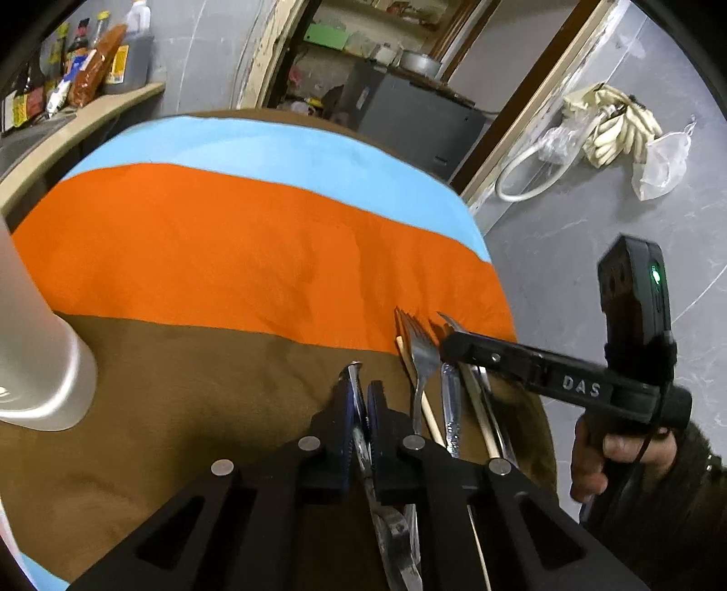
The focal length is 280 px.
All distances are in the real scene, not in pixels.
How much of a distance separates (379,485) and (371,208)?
0.25 metres

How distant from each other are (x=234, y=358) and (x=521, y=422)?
8.29 inches

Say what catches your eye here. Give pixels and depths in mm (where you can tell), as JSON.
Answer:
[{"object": "metal utensil handle", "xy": [358, 436]}, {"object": "wooden chopstick", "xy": [477, 404], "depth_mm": 174}, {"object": "grey floor", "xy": [567, 254], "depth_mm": 581}, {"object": "white utensil holder", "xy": [32, 355]}]

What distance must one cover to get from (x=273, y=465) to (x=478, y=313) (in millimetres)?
235

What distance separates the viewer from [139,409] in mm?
98

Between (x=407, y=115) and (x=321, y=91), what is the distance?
0.92 meters

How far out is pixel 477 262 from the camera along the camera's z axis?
30.6 cm

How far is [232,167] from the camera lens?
209 millimetres

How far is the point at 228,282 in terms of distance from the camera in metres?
0.15

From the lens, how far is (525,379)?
0.381ft

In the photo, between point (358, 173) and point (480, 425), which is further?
point (358, 173)

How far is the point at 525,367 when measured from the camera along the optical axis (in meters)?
0.12

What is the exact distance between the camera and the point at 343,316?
0.18m

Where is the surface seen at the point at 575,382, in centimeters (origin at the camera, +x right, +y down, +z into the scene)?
(9.6, 2.9, 9.5)

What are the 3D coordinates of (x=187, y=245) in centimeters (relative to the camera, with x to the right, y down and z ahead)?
(-11.2, -4.7, 15.4)

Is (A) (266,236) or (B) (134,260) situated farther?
(A) (266,236)

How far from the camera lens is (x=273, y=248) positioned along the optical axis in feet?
0.60
